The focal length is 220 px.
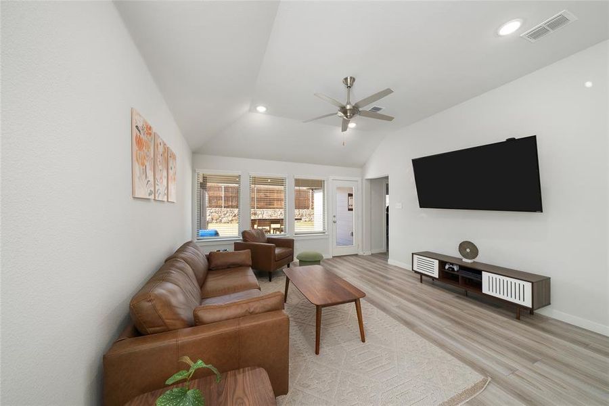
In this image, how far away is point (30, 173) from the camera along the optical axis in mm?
731

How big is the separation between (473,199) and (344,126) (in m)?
2.24

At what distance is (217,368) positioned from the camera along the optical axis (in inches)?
49.4

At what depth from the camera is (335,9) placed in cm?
183

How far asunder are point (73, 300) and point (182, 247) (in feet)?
6.52

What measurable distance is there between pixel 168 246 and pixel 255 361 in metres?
2.04

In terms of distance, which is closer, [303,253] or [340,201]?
[303,253]

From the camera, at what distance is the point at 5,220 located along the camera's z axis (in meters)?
0.64

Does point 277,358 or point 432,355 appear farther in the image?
point 432,355

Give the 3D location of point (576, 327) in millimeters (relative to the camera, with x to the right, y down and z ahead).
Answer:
(3046, 1400, 2486)

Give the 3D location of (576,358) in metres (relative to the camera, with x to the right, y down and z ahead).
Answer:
(2.46, 1.41, 2.01)

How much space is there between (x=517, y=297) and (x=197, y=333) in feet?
11.5

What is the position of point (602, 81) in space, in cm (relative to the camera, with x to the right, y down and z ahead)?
(314, -128, 234)

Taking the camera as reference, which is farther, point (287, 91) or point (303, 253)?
point (303, 253)

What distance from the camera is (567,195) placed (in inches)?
102

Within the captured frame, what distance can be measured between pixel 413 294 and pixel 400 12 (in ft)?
11.5

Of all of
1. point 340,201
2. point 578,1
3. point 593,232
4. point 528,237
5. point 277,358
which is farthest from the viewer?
point 340,201

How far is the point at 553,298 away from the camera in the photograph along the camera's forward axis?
269 cm

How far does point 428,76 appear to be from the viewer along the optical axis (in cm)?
291

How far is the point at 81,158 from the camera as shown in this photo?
1.00m

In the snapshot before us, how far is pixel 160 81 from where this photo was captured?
212 cm

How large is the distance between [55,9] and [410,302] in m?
4.00

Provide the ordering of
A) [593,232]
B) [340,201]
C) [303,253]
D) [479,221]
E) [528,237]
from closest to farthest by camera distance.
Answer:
[593,232] → [528,237] → [479,221] → [303,253] → [340,201]
